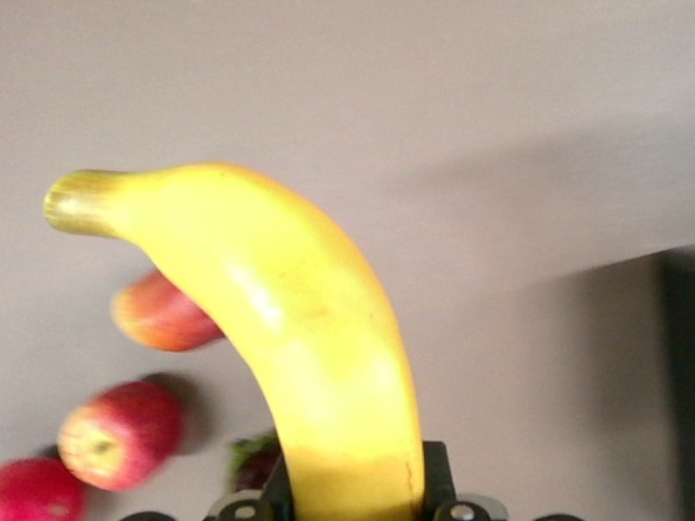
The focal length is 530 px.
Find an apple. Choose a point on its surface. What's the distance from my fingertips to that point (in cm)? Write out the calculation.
Where the fingertips would meet: pixel (365, 488), depth ≈ 16.4 cm
Apple: pixel (122, 435), depth ≈ 35.4 cm
Forward = object depth - fingertip depth = 35.4 - 16.4 = 19.0 cm
Right of the fingertips ≈ -17.5 cm
Down from the fingertips ≈ 3.7 cm
Total distance = √(forward² + right² + down²) = √(19.0² + (-17.5)² + 3.7²) = 26.1 cm
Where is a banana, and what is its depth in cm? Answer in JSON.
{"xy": [286, 285], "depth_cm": 12.7}
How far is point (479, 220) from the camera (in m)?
0.36
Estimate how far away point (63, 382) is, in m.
0.42
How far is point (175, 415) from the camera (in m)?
0.39
